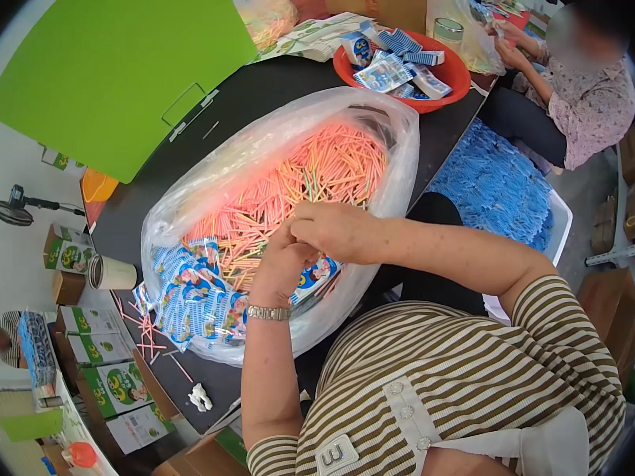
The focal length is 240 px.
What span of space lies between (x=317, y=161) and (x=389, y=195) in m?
0.194

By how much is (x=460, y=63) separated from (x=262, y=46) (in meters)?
0.590

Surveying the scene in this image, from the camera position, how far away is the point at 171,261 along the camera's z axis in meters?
0.441

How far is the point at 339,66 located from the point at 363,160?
0.217 m

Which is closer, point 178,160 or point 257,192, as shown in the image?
point 257,192

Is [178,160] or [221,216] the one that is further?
[178,160]

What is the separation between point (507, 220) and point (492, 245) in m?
0.431

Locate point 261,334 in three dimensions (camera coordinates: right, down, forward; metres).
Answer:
(-0.069, 0.121, 0.284)

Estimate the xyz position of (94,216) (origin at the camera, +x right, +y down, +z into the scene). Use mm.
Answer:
(-840, -90, 626)

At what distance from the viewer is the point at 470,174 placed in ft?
1.836

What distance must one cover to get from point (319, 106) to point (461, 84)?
0.314m

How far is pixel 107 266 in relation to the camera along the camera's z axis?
412 mm

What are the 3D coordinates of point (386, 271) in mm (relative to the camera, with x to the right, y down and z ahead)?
(202, 97, 685)

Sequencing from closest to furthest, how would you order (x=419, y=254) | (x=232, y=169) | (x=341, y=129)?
(x=419, y=254)
(x=232, y=169)
(x=341, y=129)

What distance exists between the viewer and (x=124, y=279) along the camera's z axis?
0.468m

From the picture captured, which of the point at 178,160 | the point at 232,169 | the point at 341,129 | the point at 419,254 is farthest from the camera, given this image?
the point at 178,160

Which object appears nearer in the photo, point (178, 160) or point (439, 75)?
point (439, 75)

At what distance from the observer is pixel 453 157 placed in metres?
0.574

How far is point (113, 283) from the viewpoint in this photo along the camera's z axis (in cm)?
42.9

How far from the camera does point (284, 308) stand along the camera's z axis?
1.016 ft

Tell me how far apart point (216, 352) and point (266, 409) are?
21.9 cm

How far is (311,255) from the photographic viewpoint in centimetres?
33.5

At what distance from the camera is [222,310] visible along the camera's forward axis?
390 mm
